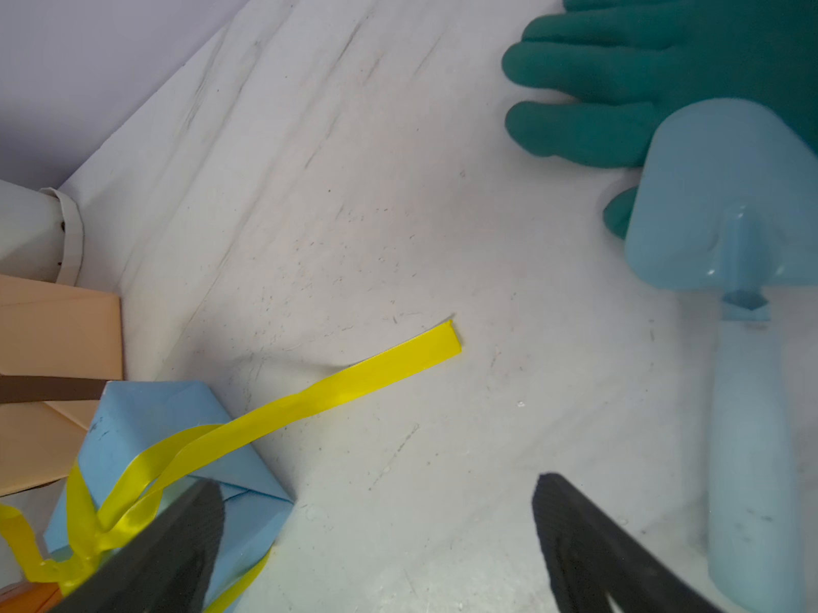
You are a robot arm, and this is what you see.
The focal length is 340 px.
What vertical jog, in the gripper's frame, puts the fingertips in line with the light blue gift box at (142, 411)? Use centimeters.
Down by 8 cm.
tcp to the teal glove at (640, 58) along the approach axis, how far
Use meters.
0.13 m.
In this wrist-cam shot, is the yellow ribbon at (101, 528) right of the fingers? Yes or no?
No.
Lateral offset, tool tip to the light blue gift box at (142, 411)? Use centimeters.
Left by 16 cm.
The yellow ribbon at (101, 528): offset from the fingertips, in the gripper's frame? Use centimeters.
Left by 17 cm / down by 13 cm / forward by 7 cm.
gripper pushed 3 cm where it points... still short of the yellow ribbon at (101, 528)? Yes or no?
Yes.
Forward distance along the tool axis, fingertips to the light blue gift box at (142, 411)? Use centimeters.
12 cm.
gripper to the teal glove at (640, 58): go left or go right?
Right.
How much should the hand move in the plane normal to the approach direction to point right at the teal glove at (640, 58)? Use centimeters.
Right by 13 cm / up by 11 cm.
